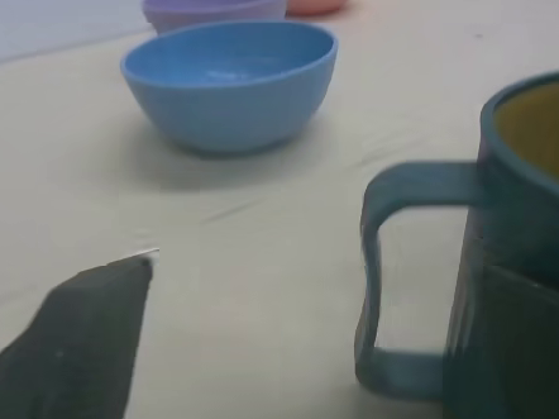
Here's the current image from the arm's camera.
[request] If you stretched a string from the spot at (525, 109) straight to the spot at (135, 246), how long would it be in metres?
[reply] I'd say 0.183 m.
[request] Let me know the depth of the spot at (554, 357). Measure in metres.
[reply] It's roughly 0.071 m from the lens.
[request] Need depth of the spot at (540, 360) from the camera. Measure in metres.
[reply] The depth is 0.074 m.
